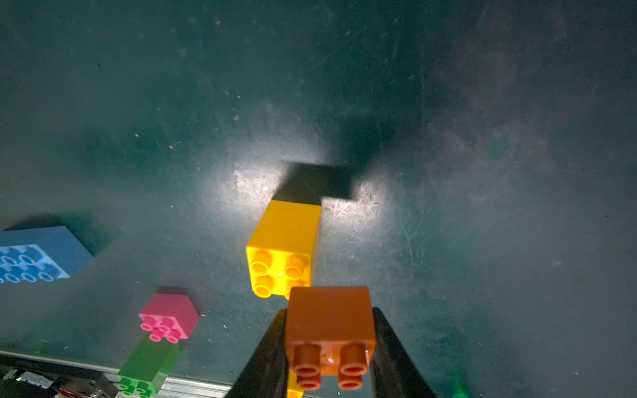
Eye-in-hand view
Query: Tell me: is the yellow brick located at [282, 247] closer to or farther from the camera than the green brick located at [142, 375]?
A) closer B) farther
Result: A
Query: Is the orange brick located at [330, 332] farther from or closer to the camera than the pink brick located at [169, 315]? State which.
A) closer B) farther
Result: A
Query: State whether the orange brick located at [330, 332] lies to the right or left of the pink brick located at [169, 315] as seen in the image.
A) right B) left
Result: A
